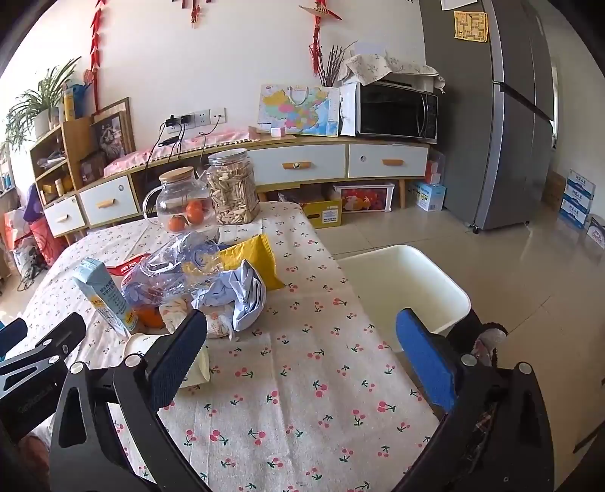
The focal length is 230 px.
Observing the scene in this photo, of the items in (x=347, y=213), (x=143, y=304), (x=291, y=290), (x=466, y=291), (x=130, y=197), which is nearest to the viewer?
(x=143, y=304)

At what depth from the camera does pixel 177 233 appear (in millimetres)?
464

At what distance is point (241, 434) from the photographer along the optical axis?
15.1 cm

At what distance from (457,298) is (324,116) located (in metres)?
1.033

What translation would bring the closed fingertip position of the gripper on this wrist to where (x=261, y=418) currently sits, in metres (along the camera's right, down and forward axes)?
(-0.039, 0.118, 0.037)

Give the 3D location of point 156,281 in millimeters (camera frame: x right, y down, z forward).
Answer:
(-148, 34, 202)

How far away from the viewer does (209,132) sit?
106.5 cm

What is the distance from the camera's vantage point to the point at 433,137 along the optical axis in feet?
3.191

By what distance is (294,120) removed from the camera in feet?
3.453

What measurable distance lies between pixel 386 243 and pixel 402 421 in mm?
876

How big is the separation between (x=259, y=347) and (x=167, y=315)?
0.392 feet

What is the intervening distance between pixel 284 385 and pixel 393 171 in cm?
113.7

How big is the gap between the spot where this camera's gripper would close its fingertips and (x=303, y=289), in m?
0.190

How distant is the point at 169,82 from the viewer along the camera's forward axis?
2.799 feet

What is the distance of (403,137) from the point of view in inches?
40.31

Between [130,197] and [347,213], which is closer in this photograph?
[130,197]

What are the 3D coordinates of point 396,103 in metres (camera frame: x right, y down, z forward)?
(0.431, -0.658, 0.859)

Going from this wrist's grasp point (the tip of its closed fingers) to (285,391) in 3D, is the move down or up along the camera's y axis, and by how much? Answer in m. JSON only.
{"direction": "down", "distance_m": 0.101}

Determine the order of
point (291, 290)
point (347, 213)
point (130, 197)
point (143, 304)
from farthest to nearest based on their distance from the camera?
point (347, 213) → point (130, 197) → point (291, 290) → point (143, 304)

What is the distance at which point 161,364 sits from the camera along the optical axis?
0.063 m

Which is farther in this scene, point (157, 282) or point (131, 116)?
point (131, 116)

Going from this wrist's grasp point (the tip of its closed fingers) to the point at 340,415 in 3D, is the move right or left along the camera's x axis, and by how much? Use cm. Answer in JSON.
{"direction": "right", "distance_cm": 3.3}

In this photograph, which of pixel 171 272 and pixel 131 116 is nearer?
pixel 171 272

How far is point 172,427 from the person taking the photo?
5.72 inches

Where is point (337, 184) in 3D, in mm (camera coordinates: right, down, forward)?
(176, -312, 1137)

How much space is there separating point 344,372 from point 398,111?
1090 millimetres

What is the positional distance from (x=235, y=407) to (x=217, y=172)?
403 mm
